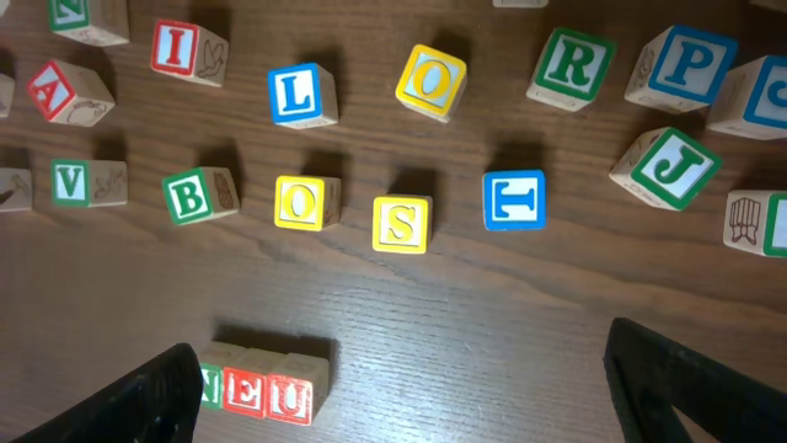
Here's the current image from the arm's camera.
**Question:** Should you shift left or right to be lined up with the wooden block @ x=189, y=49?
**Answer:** Left

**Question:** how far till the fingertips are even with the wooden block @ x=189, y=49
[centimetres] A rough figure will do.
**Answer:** 18 centimetres

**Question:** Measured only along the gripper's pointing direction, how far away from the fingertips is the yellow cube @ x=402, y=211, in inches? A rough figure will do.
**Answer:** 5 inches

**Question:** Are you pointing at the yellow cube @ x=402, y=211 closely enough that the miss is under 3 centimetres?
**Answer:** Yes

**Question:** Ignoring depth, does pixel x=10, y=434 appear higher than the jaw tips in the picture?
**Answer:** No

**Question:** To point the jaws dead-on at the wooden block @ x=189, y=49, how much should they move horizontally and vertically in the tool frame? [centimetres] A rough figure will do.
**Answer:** Left by 12 centimetres, up by 7 centimetres

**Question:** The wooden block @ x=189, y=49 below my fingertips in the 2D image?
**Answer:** No

